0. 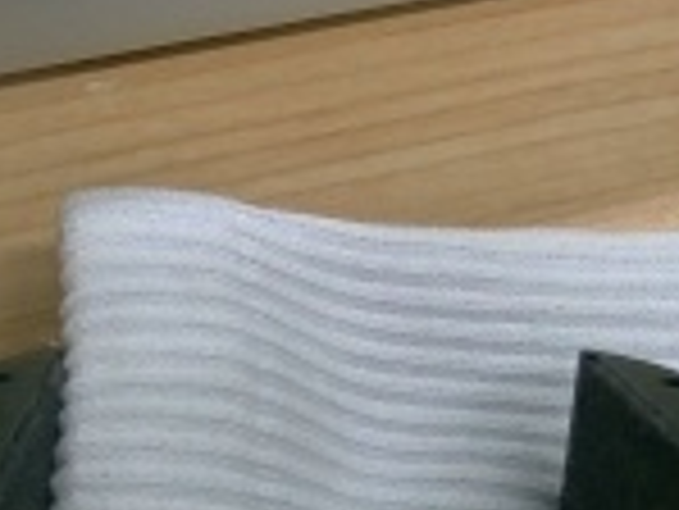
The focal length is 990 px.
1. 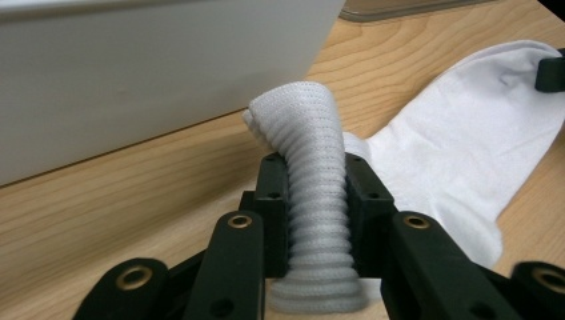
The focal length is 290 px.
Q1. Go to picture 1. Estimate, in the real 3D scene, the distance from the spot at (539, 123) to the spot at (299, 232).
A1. I get 12.4 inches.

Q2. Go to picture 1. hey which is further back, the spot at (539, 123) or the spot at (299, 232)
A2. That would be the spot at (539, 123).

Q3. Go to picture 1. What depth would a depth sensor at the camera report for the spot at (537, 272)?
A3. I'd estimate 2.4 inches.

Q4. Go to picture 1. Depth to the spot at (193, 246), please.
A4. It's 6.5 inches away.

